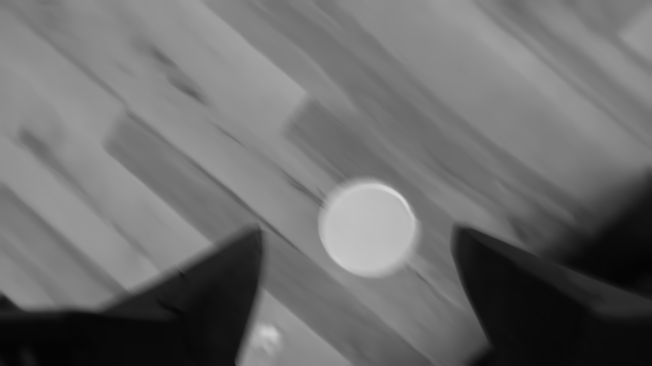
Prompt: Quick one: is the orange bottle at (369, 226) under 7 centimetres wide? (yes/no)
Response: yes

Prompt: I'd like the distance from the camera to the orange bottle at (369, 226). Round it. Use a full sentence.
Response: The depth of the orange bottle at (369, 226) is 15 centimetres.

